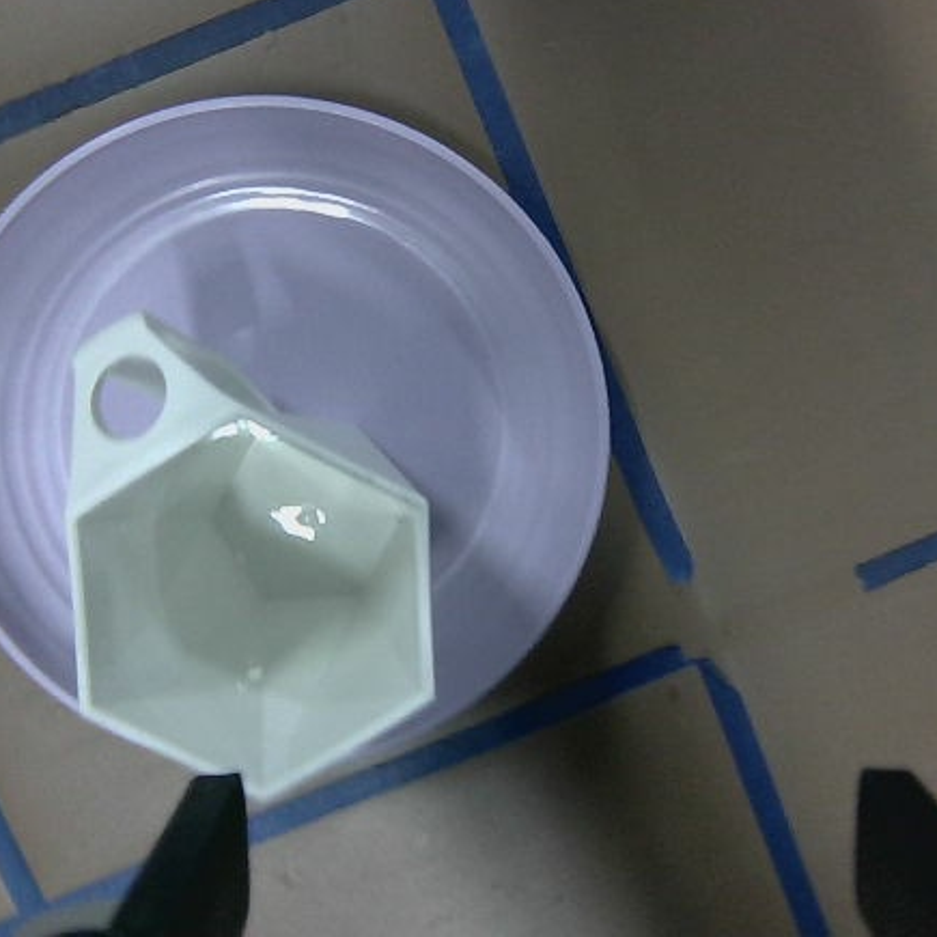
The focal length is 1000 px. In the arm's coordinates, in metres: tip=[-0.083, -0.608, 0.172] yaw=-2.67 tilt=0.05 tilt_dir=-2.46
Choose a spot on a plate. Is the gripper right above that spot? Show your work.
Plate: pixel (313, 238)
Spot straight below the gripper: (493, 553)
Offset right in the picture ≈ -0.056 m
Offset up in the picture ≈ 0.102 m
Picture right, in the arm's axes = (cos(yaw), sin(yaw)) = (cos(-2.67), sin(-2.67)) = (-0.891, -0.454)
Picture up, in the arm's axes = (-sin(yaw), cos(yaw)) = (0.454, -0.891)
Move = offset right * picture right + offset up * picture up = -0.056 * (-0.891, -0.454) + 0.102 * (0.454, -0.891) = (0.096, -0.065) m
Target = tip + move = (-0.083, -0.608) + (0.096, -0.065) = (0.013, -0.673) m
Length of the move = sqrt(0.096^2 + (-0.065)^2) = 0.116 m
Lined up (within 0.02 m)? 0.116 >= 0.02, so no
